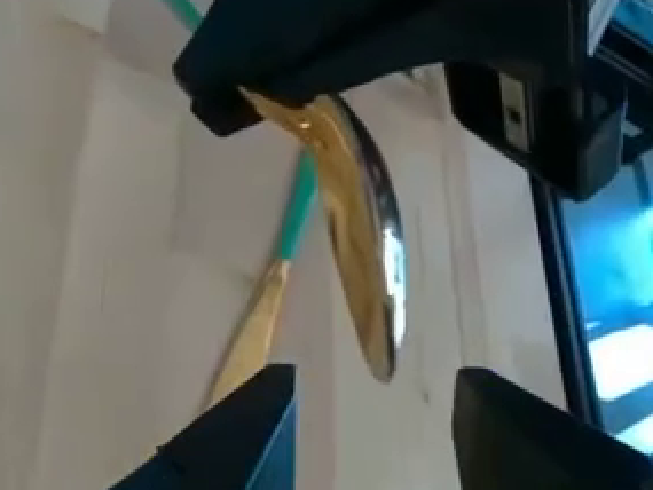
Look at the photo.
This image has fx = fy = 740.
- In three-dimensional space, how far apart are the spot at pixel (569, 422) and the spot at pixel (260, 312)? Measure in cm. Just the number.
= 28.6
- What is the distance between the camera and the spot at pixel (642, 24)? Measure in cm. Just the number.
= 77.4
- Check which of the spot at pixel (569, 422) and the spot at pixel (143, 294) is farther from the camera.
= spot at pixel (143, 294)
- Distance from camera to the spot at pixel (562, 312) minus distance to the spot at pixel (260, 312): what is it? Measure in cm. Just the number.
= 14.9
